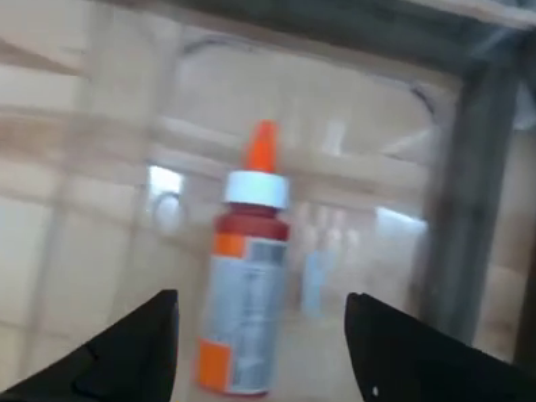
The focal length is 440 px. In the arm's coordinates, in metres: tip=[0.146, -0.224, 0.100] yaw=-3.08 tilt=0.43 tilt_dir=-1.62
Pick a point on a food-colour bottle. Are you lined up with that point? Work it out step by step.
Food-colour bottle: pixel (251, 238)
Where the gripper would land: (241, 294)
Offset right in the image ≈ 0.004 m
Offset up in the image ≈ 0.023 m
Image right, in the arm's axes = (cos(yaw), sin(yaw)) = (cos(-3.08), sin(-3.08)) = (-0.998, -0.062)
Image up, in the arm's axes = (-sin(yaw), cos(yaw)) = (0.062, -0.998)
Move = offset right · image right + offset up · image up = 0.004 · (-0.998, -0.062) + 0.023 · (0.062, -0.998) = (-0.003, -0.023) m
Target = tip + move = (0.146, -0.224) + (-0.003, -0.023) = (0.143, -0.247) m
Distance to move = √((-0.003)² + (-0.023)²) = 0.023 m
Lined up (within 0.02 m)? 0.023 ≥ 0.02, so no
